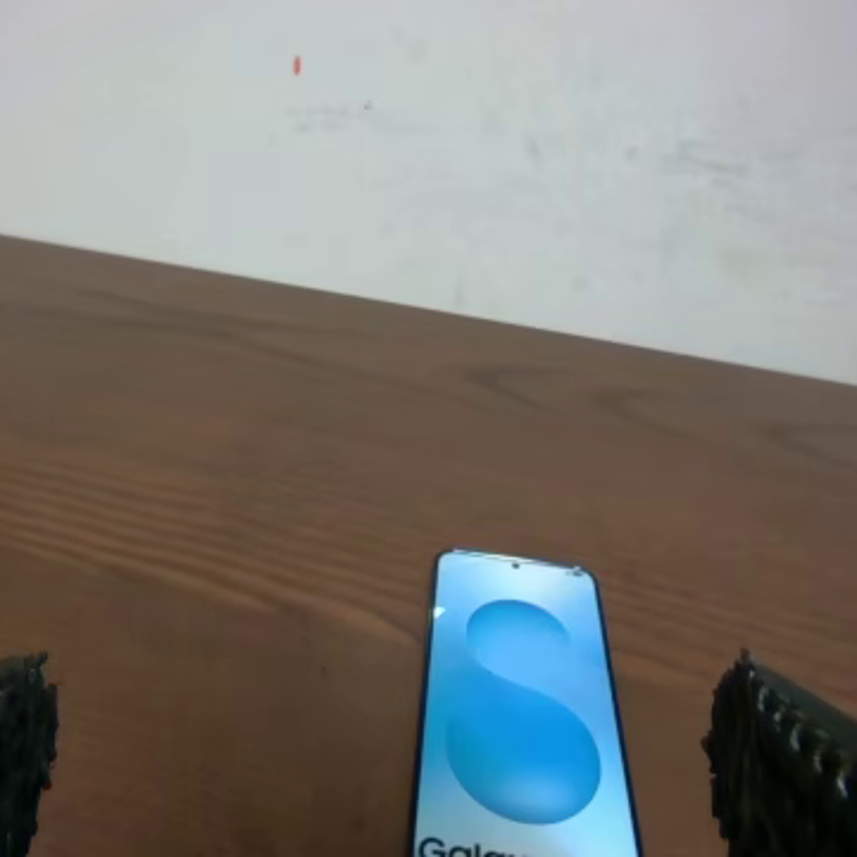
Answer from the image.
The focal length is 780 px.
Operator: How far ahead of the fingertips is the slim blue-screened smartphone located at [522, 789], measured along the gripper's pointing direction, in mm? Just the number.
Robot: 110
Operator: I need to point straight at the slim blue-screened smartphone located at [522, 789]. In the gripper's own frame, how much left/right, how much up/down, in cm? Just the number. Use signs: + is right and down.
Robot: +4.6, +15.1
